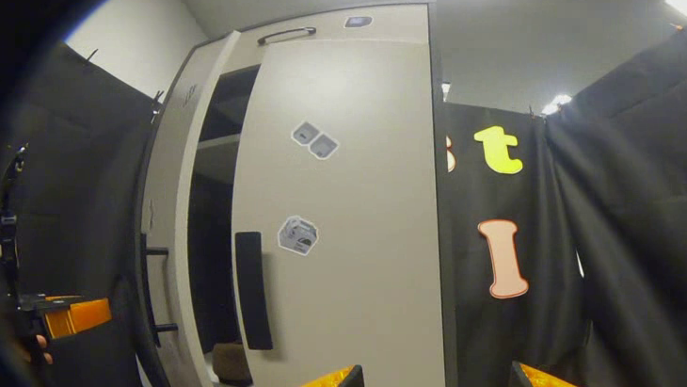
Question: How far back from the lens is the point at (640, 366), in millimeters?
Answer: Roughly 390 millimeters.

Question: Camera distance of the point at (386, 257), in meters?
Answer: Roughly 0.321 meters.

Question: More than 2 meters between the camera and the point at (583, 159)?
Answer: No.

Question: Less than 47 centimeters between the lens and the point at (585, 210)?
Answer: No.

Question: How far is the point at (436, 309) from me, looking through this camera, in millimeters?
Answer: Roughly 300 millimeters.

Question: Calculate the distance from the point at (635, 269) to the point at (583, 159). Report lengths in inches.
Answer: Roughly 21.6 inches.

